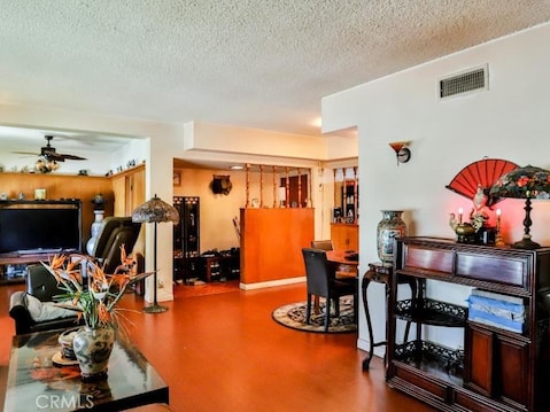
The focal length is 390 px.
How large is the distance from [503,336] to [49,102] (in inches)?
198

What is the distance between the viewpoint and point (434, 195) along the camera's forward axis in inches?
132

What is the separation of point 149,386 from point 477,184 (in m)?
2.68

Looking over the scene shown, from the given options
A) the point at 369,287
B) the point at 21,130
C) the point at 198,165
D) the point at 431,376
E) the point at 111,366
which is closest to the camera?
the point at 111,366

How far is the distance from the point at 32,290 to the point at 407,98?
13.3ft

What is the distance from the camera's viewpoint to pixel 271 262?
692 centimetres

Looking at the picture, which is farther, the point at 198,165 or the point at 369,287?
the point at 198,165

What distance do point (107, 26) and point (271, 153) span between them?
13.4 feet

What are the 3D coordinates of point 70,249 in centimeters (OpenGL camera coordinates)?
(-420, -90, -780)

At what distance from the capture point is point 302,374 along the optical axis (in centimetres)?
327

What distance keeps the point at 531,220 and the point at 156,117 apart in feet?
14.9

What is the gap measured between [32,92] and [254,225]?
382 cm

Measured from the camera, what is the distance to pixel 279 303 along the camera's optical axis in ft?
18.5

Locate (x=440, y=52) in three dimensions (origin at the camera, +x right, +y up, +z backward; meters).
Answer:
(1.32, 1.24, -3.19)

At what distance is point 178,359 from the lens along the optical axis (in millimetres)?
3521

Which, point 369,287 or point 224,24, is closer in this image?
point 224,24

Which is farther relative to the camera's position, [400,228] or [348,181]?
[348,181]

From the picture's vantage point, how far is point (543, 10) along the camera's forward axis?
8.30ft

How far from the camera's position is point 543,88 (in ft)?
8.91

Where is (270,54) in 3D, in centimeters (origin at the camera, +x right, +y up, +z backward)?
(-4, 124, -318)

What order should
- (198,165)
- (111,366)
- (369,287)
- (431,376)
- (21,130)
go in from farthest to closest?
(198,165) → (21,130) → (369,287) → (431,376) → (111,366)

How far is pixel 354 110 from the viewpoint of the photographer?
410 cm

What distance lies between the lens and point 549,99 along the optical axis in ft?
8.83
